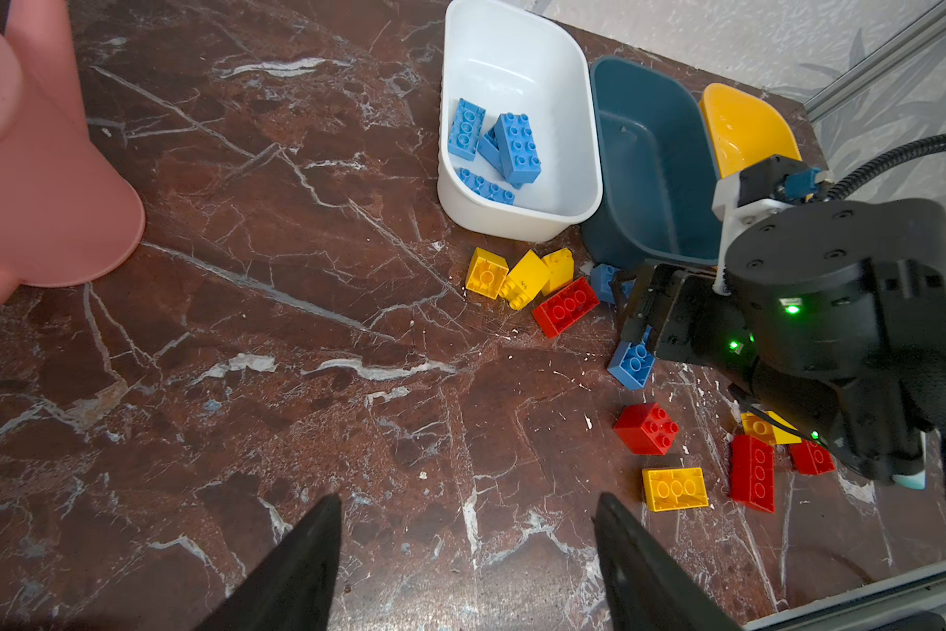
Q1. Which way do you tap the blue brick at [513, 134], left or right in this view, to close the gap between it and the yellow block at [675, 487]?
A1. right

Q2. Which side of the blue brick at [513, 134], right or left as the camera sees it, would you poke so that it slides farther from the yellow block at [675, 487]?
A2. right

